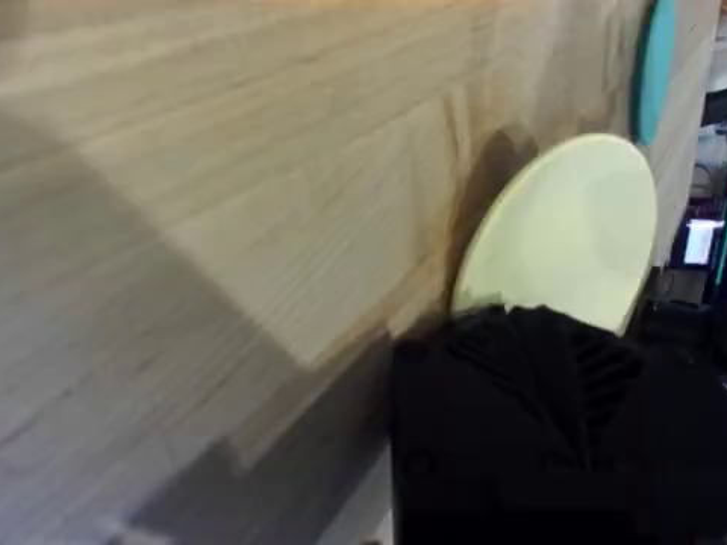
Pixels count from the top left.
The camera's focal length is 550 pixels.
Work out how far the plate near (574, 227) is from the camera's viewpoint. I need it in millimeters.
Around 207 millimetres.
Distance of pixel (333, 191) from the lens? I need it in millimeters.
It's 128 millimetres away.
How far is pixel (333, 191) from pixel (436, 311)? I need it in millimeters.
It comes to 76 millimetres.
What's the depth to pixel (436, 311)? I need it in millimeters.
Approximately 189 millimetres.
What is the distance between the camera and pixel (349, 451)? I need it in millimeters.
Looks like 153 millimetres.
